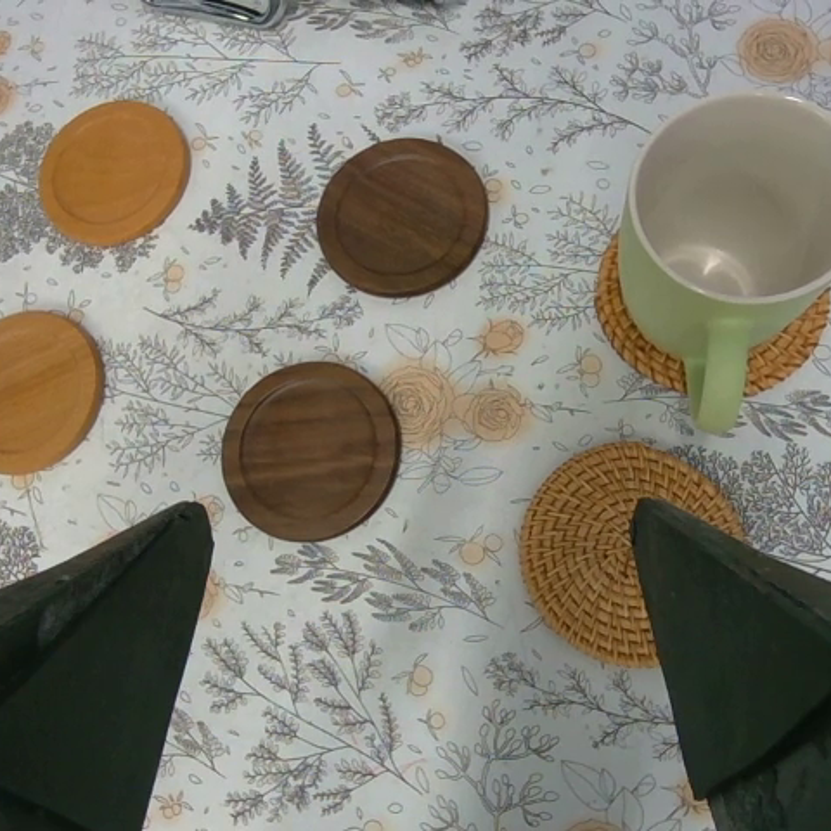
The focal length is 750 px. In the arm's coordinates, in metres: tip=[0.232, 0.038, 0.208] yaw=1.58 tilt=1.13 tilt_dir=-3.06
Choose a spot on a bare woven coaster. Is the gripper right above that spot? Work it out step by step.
Bare woven coaster: at (577, 563)
Going straight down, the gripper lands at: (495, 571)
Gap right in the picture ≈ 0.037 m
Gap up in the picture ≈ 0.003 m
Picture right, in the arm's axes = (cos(yaw), sin(yaw)) = (cos(1.58), sin(1.58)) = (-0.009, 1.000)
Picture up, in the arm's axes = (-sin(yaw), cos(yaw)) = (-1.000, -0.009)
Move = gap right · picture right + gap up · picture up = 0.037 · (-0.009, 1.000) + 0.003 · (-1.000, -0.009) = (-0.003, 0.037) m
Target = tip + move = (0.232, 0.038) + (-0.003, 0.037) = (0.229, 0.075) m
Length of the move = √((-0.003)² + 0.037²) = 0.037 m
Lined up (within 0.02 m)? 0.037 ≥ 0.02, so no
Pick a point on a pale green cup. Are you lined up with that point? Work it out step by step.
Pale green cup: at (750, 194)
Going straight down, the gripper lands at: (495, 571)
Gap right in the picture ≈ 0.112 m
Gap up in the picture ≈ 0.147 m
Picture right, in the arm's axes = (cos(yaw), sin(yaw)) = (cos(1.58), sin(1.58)) = (-0.009, 1.000)
Picture up, in the arm's axes = (-sin(yaw), cos(yaw)) = (-1.000, -0.009)
Move = gap right · picture right + gap up · picture up = 0.112 · (-0.009, 1.000) + 0.147 · (-1.000, -0.009) = (-0.148, 0.111) m
Target = tip + move = (0.232, 0.038) + (-0.148, 0.111) = (0.084, 0.149) m
Length of the move = √((-0.148)² + 0.111²) = 0.185 m
Lined up (within 0.02 m)? 0.185 ≥ 0.02, so no
